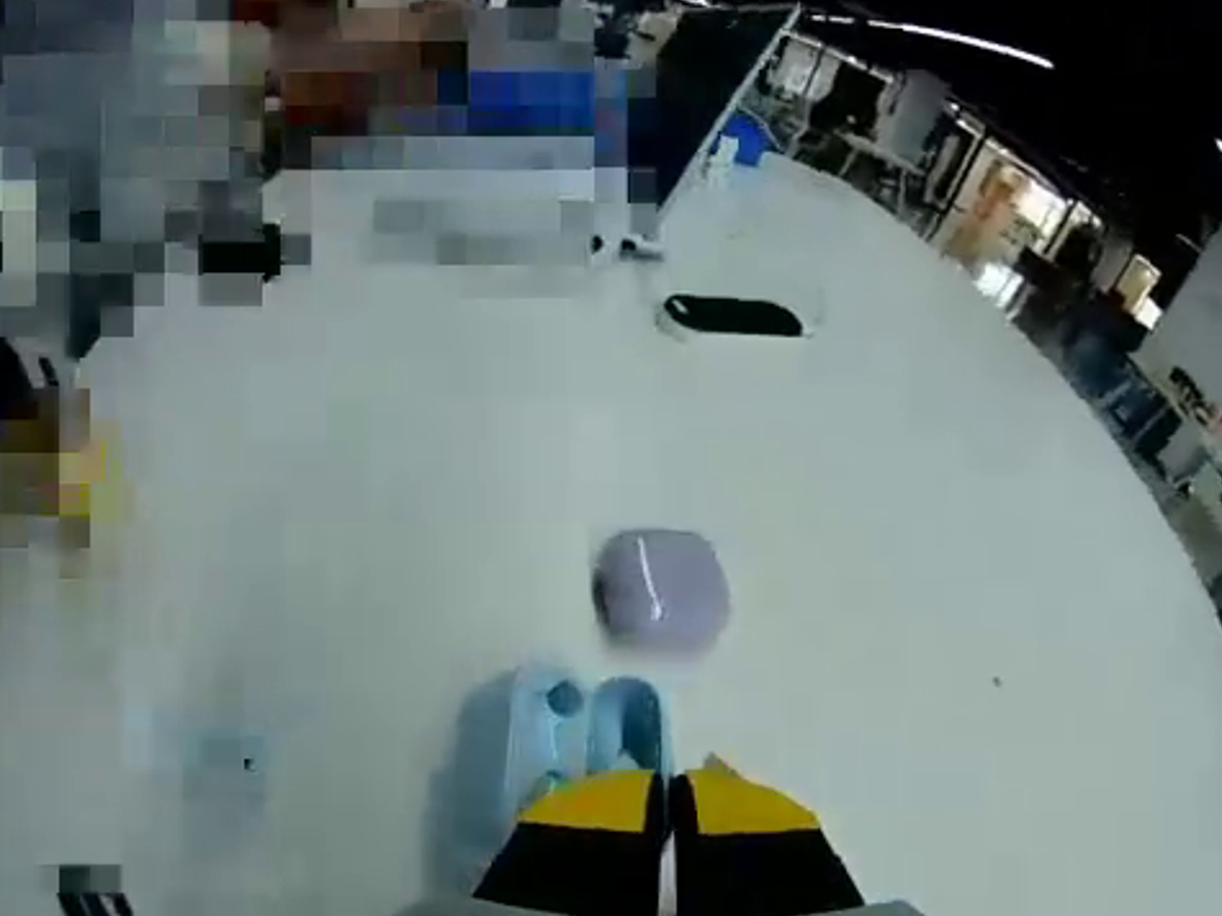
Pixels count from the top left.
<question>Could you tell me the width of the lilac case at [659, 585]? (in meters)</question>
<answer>0.053 meters.</answer>
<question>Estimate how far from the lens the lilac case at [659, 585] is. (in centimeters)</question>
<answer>20.3 centimeters.</answer>
